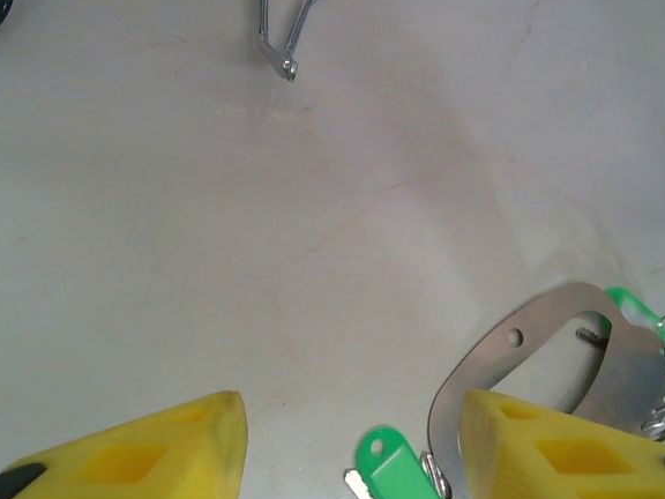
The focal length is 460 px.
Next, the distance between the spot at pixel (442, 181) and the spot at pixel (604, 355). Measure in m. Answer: Around 0.120 metres.
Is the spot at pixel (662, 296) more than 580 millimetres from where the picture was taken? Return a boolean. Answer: False
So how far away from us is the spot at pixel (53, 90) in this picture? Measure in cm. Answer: The depth is 14.9 centimetres.
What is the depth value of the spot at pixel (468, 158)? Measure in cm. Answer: About 20.9 centimetres from the camera.
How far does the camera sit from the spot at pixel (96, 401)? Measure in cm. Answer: Around 14.0 centimetres.
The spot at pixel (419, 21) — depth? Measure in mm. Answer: It's 212 millimetres away.
